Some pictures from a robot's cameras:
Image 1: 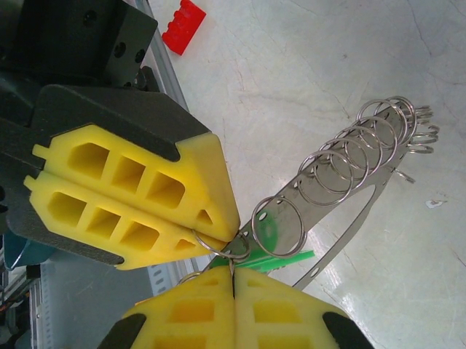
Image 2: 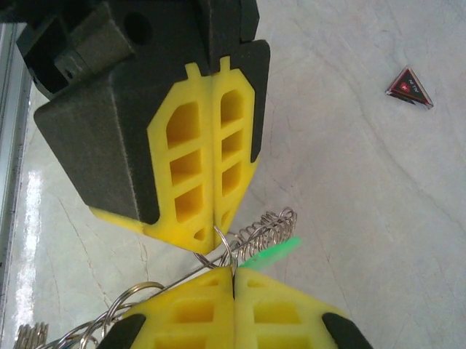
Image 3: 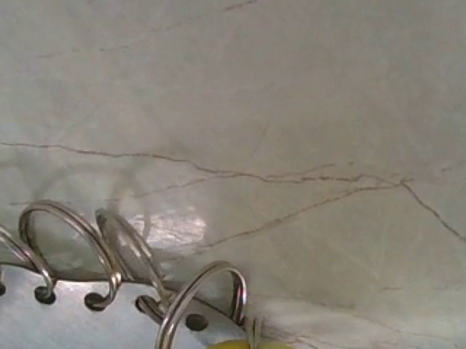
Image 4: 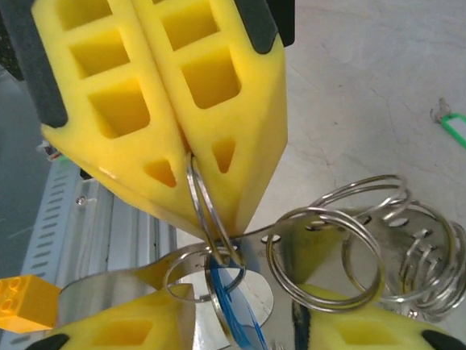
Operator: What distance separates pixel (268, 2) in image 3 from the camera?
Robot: 8.4 cm
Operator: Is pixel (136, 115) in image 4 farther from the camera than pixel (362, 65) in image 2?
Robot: no
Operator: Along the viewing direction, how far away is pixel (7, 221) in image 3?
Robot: 10.9 cm
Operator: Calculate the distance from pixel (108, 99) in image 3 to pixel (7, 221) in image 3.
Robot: 3.3 cm
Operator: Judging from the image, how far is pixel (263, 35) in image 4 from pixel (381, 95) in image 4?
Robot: 31.3 cm
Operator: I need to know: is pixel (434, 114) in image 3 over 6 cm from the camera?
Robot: yes
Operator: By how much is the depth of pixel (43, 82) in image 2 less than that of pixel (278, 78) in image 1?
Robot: 19.6 cm
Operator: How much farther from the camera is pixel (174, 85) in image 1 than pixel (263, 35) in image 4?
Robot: 32.8 cm
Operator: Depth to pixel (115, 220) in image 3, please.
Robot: 10.4 cm
